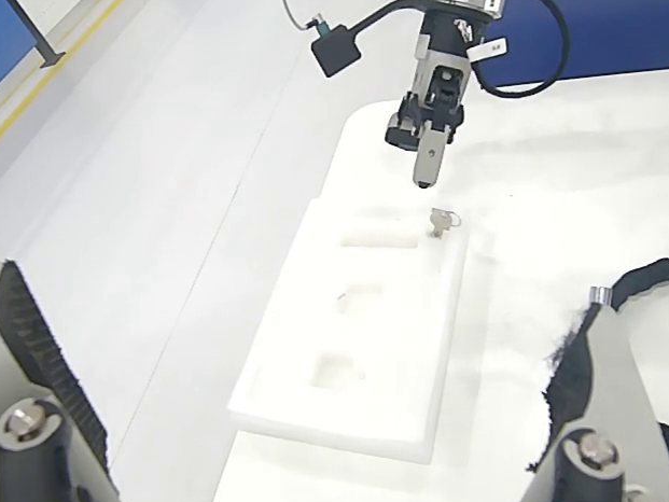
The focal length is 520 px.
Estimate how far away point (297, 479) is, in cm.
48.7
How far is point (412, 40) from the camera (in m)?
2.093
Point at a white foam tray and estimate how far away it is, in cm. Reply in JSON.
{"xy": [351, 344], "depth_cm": 53.3}
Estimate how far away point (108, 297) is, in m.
1.696
